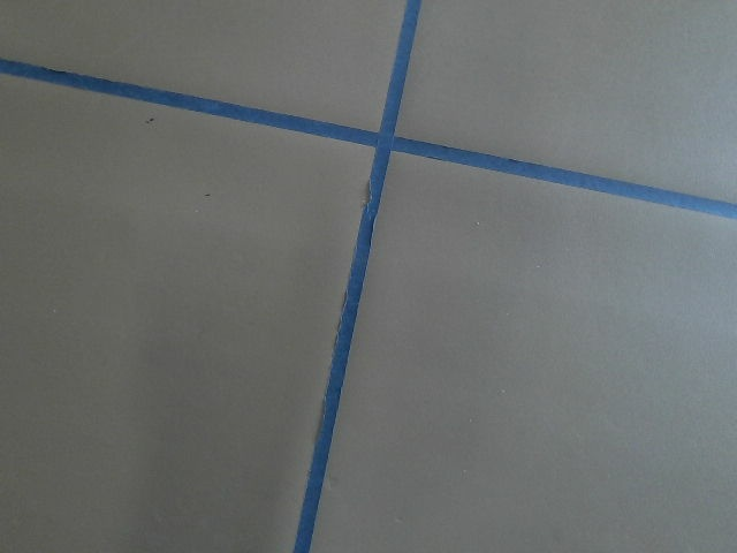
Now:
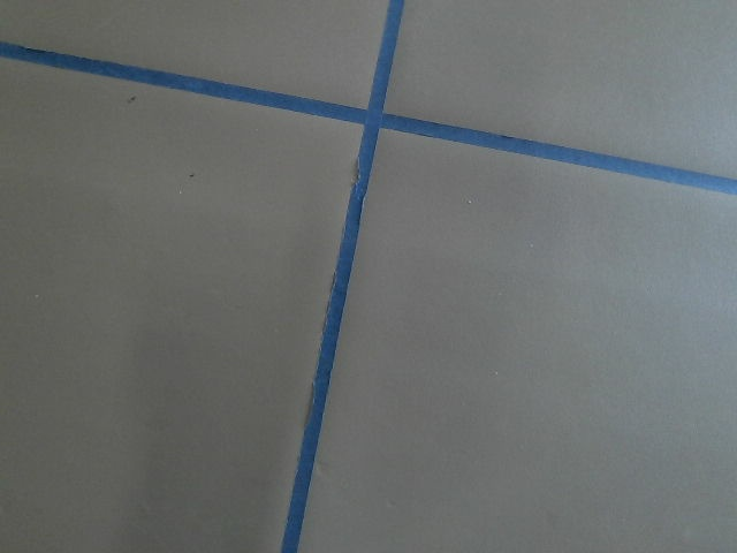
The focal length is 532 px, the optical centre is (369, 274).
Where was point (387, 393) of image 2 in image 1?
[396, 410]
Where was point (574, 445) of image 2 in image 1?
[578, 462]
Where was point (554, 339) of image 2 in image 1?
[559, 358]
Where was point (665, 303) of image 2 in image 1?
[667, 324]
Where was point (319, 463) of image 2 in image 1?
[329, 478]
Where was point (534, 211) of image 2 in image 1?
[541, 233]
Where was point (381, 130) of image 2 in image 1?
[393, 153]
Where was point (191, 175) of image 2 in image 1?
[207, 195]
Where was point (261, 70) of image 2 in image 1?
[277, 94]
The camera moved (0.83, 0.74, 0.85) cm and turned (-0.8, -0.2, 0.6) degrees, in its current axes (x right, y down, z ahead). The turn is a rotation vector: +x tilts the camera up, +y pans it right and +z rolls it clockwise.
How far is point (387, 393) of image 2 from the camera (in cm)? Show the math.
Same point in image 1: (396, 410)
Lens distortion: small
Without the rotation = (396, 410) rotated by (0.8, 0.2, -0.6) degrees = (399, 402)
Shift in x = 399 - 387 = 12 px
Pixels from centre = 399 - 369 = 30 px
Depth = (focal length · move right - pixels from centre · move ahead) / shift = (532 · 0.83 - 30 · 0.85) / 12 = (441.56 - 25.5) / 12 = 416.06 / 12 = 34.7 cm
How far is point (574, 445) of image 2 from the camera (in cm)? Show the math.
Same point in image 1: (578, 462)
Lens distortion: small
Without the rotation = (578, 462) rotated by (0.8, 0.2, -0.6) degrees = (581, 452)
Shift in x = 581 - 574 = 7 px, too small to triangulate
Depth ≈ 34.1 cm
